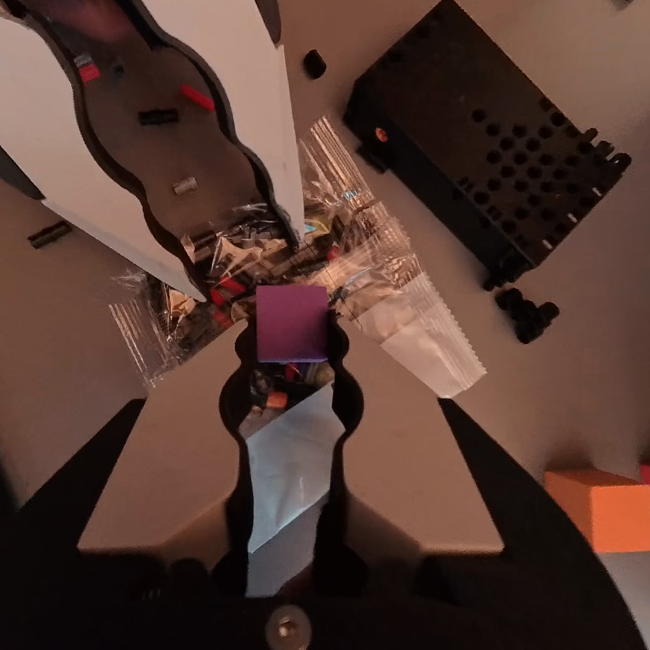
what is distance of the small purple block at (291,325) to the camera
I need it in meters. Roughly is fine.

0.14

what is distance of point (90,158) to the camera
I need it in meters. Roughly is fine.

0.11

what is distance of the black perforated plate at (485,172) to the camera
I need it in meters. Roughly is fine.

0.17

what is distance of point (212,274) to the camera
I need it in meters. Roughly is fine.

0.17

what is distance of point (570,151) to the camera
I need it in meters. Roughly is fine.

0.18

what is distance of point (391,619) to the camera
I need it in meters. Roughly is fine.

0.05

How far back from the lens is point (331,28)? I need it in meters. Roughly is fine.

0.20

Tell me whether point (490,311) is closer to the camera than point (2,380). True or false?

false

